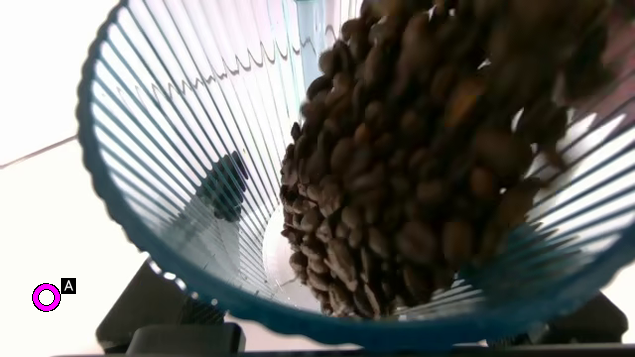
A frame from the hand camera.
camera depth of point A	236 mm
